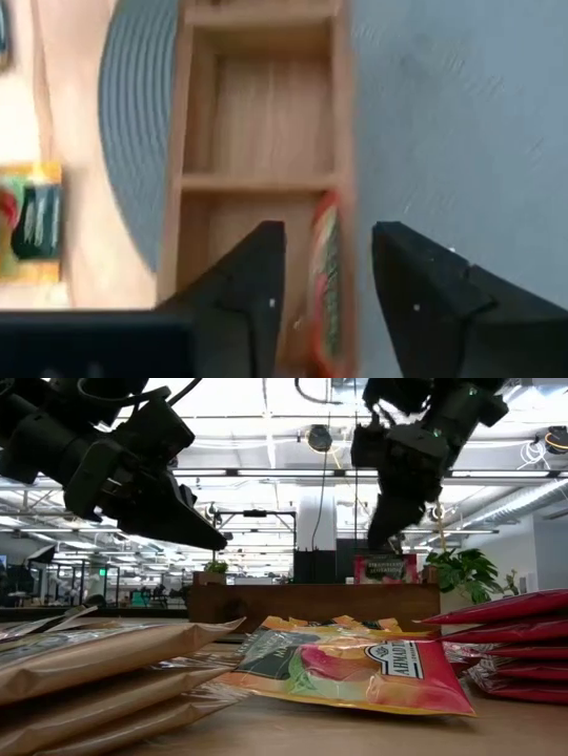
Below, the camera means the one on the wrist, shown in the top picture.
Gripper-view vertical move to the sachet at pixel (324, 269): Down
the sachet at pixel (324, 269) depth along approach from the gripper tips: 2.9 centimetres
